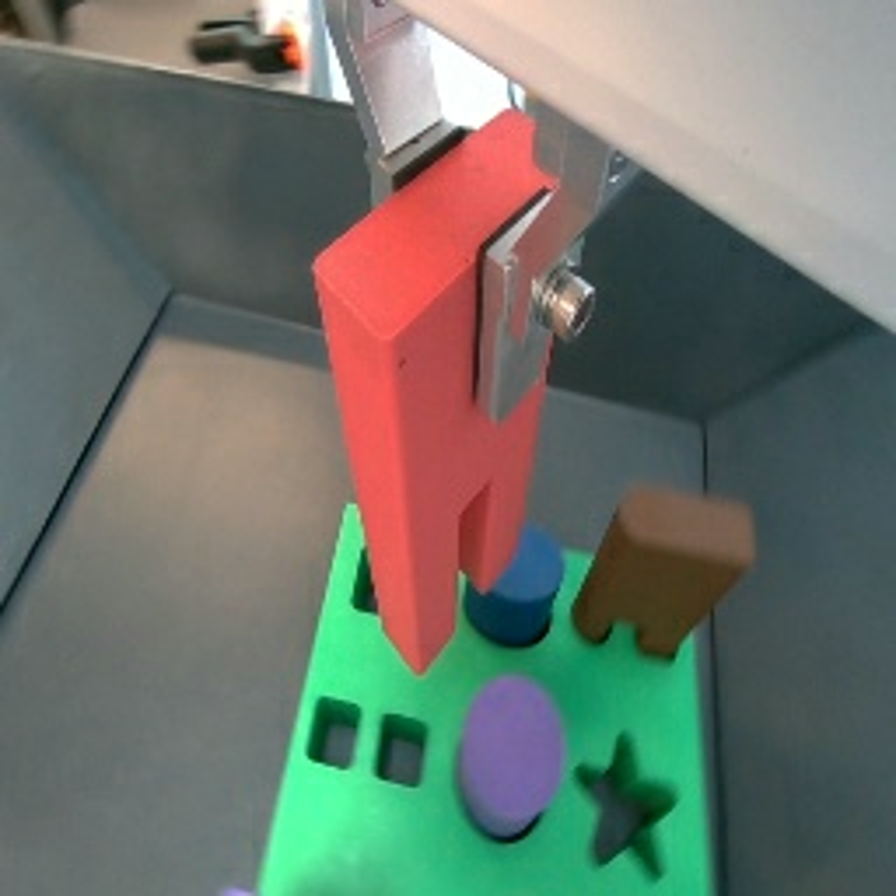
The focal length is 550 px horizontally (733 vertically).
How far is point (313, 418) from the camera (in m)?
0.461
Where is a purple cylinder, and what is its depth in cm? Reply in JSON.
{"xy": [512, 761], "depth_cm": 25.8}
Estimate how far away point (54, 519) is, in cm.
41.5
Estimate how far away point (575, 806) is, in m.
0.297
